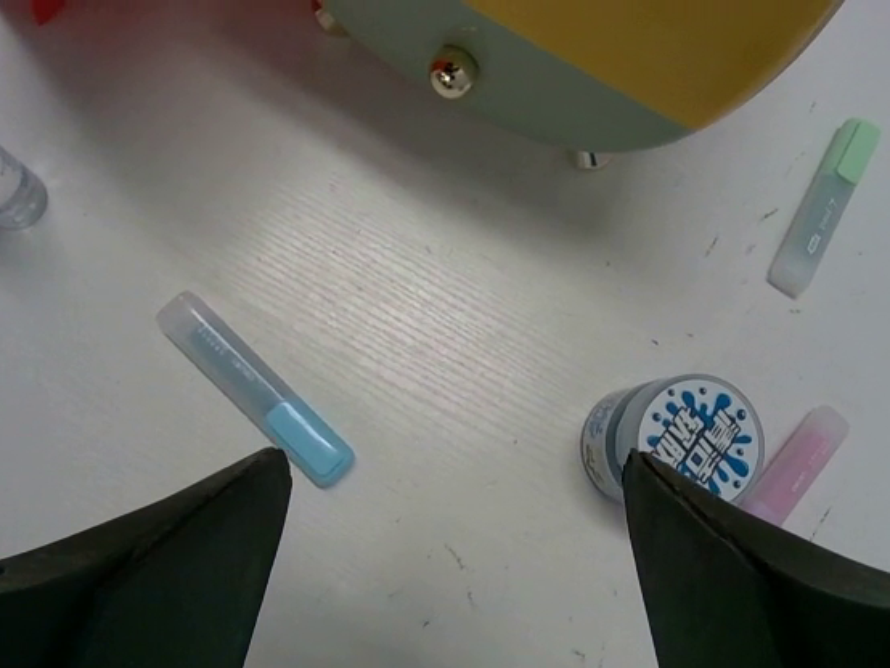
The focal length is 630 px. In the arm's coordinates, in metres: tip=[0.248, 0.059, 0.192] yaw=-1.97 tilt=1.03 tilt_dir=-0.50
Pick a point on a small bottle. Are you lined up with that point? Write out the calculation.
Small bottle: at (5, 191)
Going straight down, the gripper lands at: (413, 472)
Gap right in the image ≈ -0.190 m
Gap up in the image ≈ 0.125 m
Image right, in the arm's axes = (cos(yaw), sin(yaw)) = (cos(-1.97), sin(-1.97)) = (-0.389, -0.921)
Image up, in the arm's axes = (-sin(yaw), cos(yaw)) = (0.921, -0.389)
Move = gap right × image right + gap up × image up = -0.190 × (-0.389, -0.921) + 0.125 × (0.921, -0.389) = (0.189, 0.126) m
New position = tip + move = (0.248, 0.059) + (0.189, 0.126) = (0.437, 0.185) m
Distance to move = √(0.189² + 0.126²) = 0.227 m
Lined up (within 0.02 m)? 0.227 ≥ 0.02, so no
